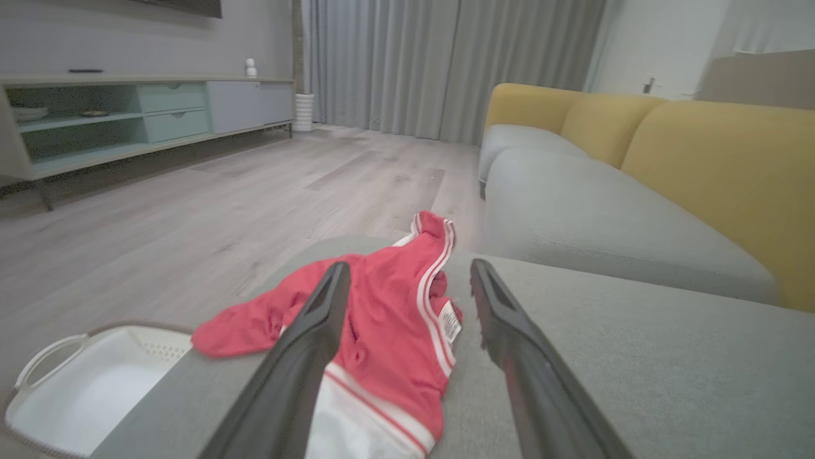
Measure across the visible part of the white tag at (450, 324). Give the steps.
Actual span ~ 2.9 cm
Edges: (442, 307), (456, 337)
Span in the image = sqrt((456 - 442)**2 + (337 - 307)**2) = 33 px
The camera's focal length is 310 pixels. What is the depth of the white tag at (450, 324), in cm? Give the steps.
Depth = focal length * actual span / span in the image = 310 * 2.9 / 33 = 27.2 cm
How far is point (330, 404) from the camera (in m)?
0.24
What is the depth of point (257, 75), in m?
2.77
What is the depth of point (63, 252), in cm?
96.7
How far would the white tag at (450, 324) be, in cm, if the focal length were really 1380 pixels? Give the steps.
Depth = focal length * actual span / span in the image = 1380 * 2.9 / 33 = 121.3 cm
